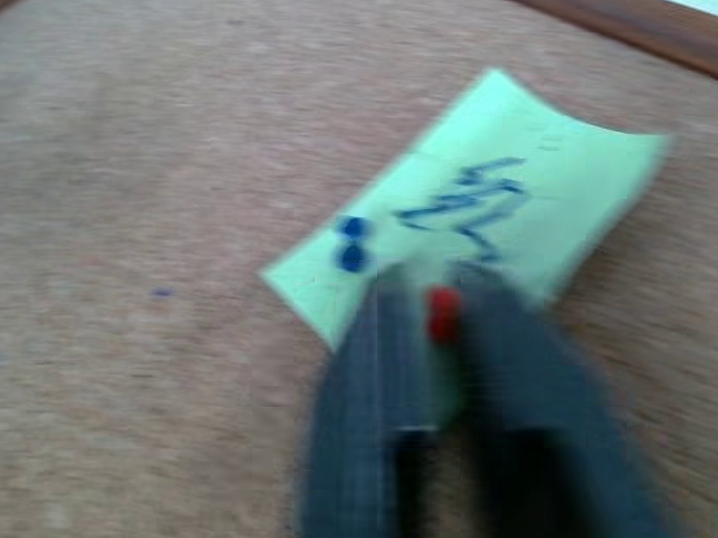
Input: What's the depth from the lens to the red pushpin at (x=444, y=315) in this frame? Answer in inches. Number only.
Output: 3.5
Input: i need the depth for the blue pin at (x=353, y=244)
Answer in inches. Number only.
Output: 4.6
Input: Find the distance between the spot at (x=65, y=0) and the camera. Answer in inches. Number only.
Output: 8.6
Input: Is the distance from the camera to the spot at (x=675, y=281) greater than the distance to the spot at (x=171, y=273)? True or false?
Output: false
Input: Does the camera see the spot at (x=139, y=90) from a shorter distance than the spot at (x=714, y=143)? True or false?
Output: false
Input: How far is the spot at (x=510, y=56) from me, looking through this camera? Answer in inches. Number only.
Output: 5.4
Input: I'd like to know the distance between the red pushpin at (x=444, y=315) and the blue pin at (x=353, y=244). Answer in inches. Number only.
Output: 1.3
